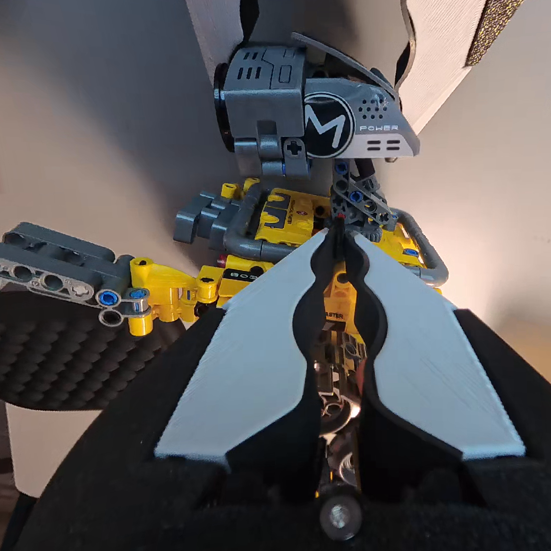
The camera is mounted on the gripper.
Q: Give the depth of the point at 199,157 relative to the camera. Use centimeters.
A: 24.6 cm
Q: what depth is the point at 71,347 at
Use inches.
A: 13.1 in
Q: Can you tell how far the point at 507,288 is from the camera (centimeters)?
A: 26.9 cm
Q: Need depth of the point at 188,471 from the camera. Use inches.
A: 2.6 in
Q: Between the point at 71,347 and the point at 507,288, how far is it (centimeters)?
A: 34.4 cm
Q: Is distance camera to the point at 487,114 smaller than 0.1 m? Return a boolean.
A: false
